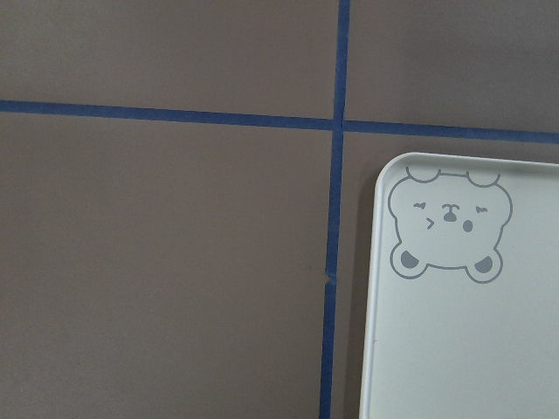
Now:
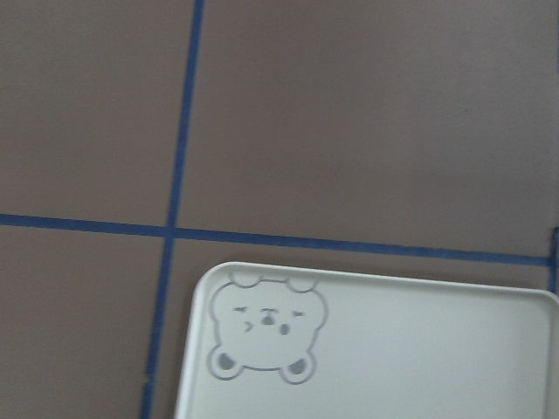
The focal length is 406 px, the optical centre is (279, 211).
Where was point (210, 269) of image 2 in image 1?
[391, 160]
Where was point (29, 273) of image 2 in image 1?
[198, 172]
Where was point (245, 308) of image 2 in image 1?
[425, 204]
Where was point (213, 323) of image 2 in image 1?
[392, 220]
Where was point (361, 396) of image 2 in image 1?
[552, 296]
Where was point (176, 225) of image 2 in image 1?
[345, 118]
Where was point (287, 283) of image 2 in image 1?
[468, 176]
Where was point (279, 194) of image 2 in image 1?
[454, 80]
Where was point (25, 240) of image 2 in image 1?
[192, 138]
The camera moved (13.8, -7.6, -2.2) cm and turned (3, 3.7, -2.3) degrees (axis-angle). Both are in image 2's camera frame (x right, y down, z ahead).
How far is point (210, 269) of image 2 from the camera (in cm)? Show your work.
In image 1: (391, 160)
Lens distortion: small
Corrected for the turn = (391, 160) rotated by (-3, -3.7, 2.3) degrees = (364, 186)
Disparity in x = 364 - 210 = 154 px
Pixels from centre = 364 - 279 = 85 px
Depth = (focal length × move right - pixels from centre × move ahead) / disparity = (406 × 13.8 - 85 × (-2.2)) / 154 = (5602.8 - (-187)) / 154 = 5789.8 / 154 = 37.6 cm
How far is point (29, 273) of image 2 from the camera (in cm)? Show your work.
In image 1: (198, 172)
Lens distortion: small
Corrected for the turn = (198, 172) rotated by (-3, -3.7, 2.3) degrees = (172, 189)
Disparity in x = 172 - 29 = 143 px
Pixels from centre = 172 - 279 = -107 px
Depth = (focal length × move right - pixels from centre × move ahead) / disparity = (406 × 13.8 - (-107) × (-2.2)) / 143 = (5602.8 - 235.4) / 143 = 5367.4 / 143 = 37.5 cm
